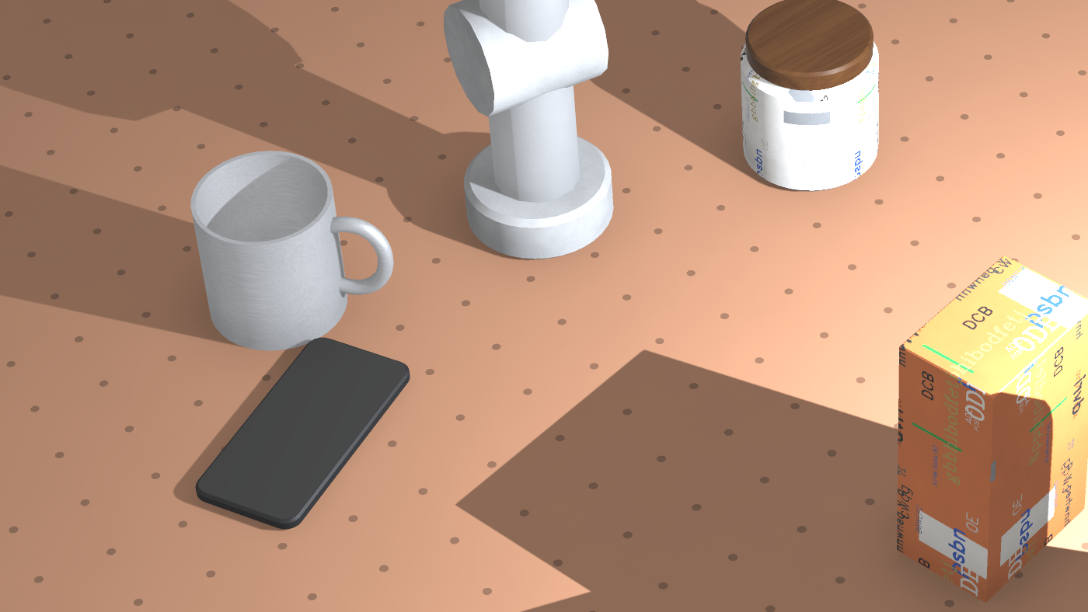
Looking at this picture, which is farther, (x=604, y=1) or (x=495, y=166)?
(x=604, y=1)

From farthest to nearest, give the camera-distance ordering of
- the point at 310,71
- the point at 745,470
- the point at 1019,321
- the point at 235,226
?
the point at 310,71 > the point at 235,226 > the point at 745,470 > the point at 1019,321

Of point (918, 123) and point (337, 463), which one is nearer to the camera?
point (337, 463)

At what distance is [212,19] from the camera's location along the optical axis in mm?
2390

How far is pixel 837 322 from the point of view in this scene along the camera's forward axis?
2.122m

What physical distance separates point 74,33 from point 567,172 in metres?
0.427

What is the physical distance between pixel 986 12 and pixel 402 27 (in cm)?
40.9

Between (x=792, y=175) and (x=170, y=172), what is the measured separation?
1.381 ft

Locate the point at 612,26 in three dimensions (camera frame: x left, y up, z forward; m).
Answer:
(-0.048, 0.196, 2.355)

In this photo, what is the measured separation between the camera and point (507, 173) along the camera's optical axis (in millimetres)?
2163

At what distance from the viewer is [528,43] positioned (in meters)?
2.079

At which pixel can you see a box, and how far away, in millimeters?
(992, 427), 1844 millimeters

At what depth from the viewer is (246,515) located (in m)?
2.029

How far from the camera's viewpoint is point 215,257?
209.6 centimetres

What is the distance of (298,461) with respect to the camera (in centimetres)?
205.2

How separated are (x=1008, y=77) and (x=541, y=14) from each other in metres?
0.389

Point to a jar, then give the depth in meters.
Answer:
(810, 94), 2.155 meters

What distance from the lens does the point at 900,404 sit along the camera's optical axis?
1893 mm

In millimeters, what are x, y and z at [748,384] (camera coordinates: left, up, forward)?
(-127, -49, 2087)
